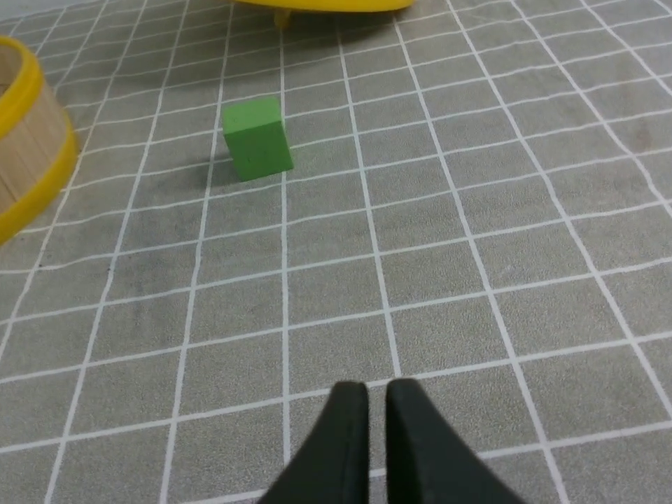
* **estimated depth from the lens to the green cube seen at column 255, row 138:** 38.3 centimetres
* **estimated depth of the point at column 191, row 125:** 46.7 centimetres
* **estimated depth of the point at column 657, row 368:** 25.0 centimetres
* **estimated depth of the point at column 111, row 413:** 28.4 centimetres
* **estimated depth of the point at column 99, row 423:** 28.0 centimetres
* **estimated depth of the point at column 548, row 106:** 40.2 centimetres
